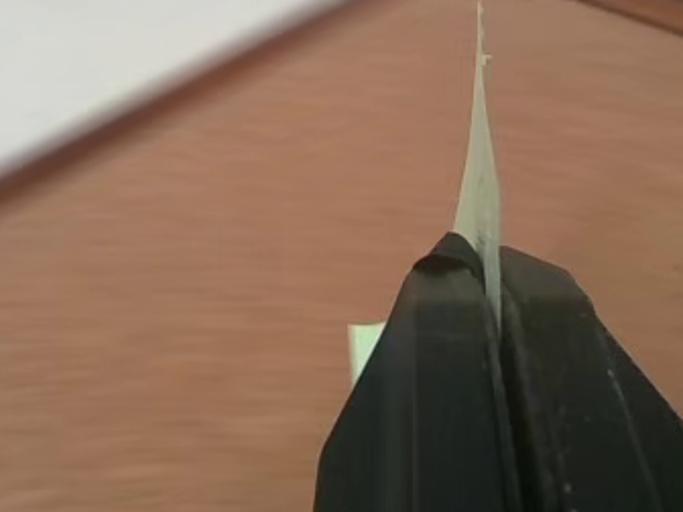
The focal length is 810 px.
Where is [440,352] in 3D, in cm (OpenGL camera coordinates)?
(0.9, -0.9, -7.2)

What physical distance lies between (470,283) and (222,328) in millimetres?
132

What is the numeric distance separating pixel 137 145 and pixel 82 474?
0.12 metres

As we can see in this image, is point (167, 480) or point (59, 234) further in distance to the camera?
point (59, 234)

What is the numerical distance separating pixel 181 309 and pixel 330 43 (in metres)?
0.14

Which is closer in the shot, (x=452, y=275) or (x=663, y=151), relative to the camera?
(x=452, y=275)

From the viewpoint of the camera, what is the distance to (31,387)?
0.20 m

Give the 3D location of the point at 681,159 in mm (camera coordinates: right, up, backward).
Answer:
(101, 28, -229)

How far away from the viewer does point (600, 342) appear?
72 millimetres

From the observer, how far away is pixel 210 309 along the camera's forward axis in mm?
213

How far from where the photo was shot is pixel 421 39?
0.984ft

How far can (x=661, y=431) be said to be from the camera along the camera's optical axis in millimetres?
64

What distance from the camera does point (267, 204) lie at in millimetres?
241

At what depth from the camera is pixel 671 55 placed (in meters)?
0.27

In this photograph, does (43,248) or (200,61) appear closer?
(43,248)

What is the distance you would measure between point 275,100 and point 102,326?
0.10 m

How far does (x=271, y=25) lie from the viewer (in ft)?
1.08
